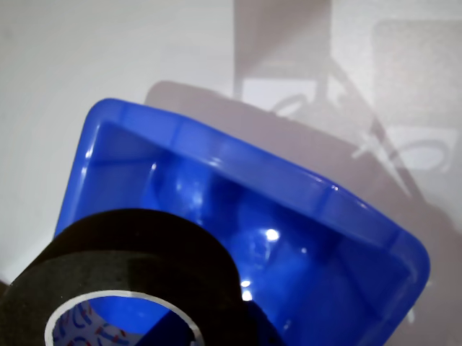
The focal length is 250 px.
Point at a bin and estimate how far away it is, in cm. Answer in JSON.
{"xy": [289, 187], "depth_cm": 7.8}
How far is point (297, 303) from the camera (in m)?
0.139
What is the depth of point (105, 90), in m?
0.146
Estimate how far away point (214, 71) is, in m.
0.130
